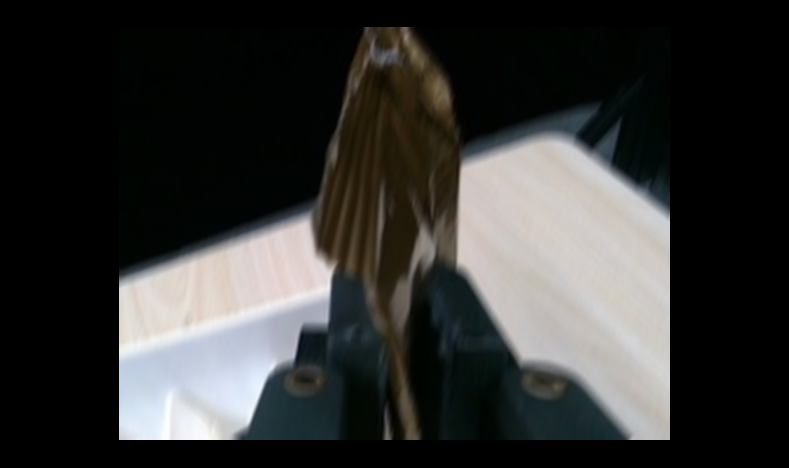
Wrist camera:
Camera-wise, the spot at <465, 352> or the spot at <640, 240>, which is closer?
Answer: spot at <465, 352>
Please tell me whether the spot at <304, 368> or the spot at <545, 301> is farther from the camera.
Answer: spot at <545, 301>
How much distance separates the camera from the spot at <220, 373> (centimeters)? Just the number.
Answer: 24.4
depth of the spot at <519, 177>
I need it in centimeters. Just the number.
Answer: 42.7
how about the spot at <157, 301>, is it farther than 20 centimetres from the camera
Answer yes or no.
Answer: yes
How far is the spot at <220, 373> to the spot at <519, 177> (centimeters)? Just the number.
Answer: 28.6
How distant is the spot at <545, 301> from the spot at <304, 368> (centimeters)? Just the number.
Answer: 28.5
